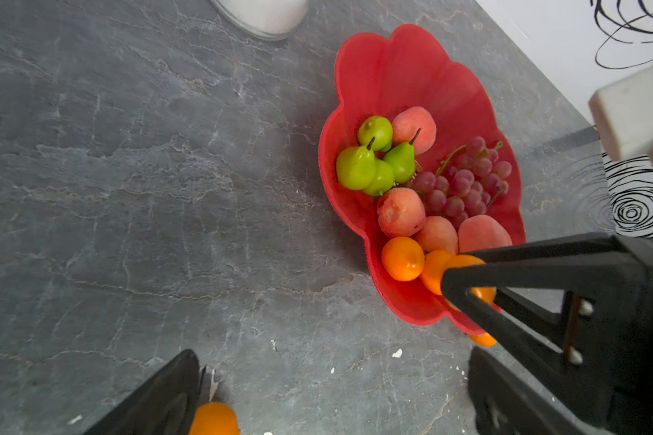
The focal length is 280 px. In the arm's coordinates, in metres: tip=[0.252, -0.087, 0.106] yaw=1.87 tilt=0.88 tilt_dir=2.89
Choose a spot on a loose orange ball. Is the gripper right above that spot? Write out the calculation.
Loose orange ball: pixel (213, 426)
Spot straight below the gripper: (246, 325)
Error right in the image: about -0.020 m
Error up in the image: about -0.039 m
Image right, in the arm's axes = (cos(yaw), sin(yaw)) = (cos(1.87), sin(1.87)) = (-0.295, 0.956)
Image up, in the arm's axes = (-sin(yaw), cos(yaw)) = (-0.956, -0.295)
Move = error right * image right + error up * image up = -0.020 * (-0.295, 0.956) + (-0.039) * (-0.956, -0.295) = (0.043, -0.008) m
Goal = tip + move = (0.252, -0.087) + (0.043, -0.008) = (0.295, -0.095) m
Length of the move = sqrt(0.043^2 + (-0.008)^2) = 0.044 m
Lined up (within 0.02 m)? 0.044 >= 0.02, so no
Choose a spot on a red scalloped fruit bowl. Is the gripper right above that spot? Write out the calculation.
Red scalloped fruit bowl: pixel (396, 71)
Spot straight below the gripper: (246, 325)
Error right in the image: about 0.118 m
Error up in the image: about 0.206 m
Image right, in the arm's axes = (cos(yaw), sin(yaw)) = (cos(1.87), sin(1.87)) = (-0.295, 0.956)
Image up, in the arm's axes = (-sin(yaw), cos(yaw)) = (-0.956, -0.295)
Move = error right * image right + error up * image up = 0.118 * (-0.295, 0.956) + 0.206 * (-0.956, -0.295) = (-0.232, 0.052) m
Goal = tip + move = (0.252, -0.087) + (-0.232, 0.052) = (0.020, -0.035) m
Length of the move = sqrt((-0.232)^2 + 0.052^2) = 0.238 m
Lined up (within 0.02 m)? 0.238 >= 0.02, so no
